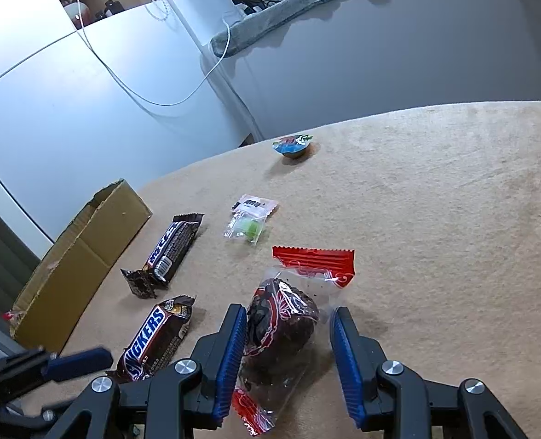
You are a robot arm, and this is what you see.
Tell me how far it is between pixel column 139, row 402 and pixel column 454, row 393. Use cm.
Approximately 9.4cm.
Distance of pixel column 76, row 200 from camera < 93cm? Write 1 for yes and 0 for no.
1
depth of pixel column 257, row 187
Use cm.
Approximately 27.3cm.
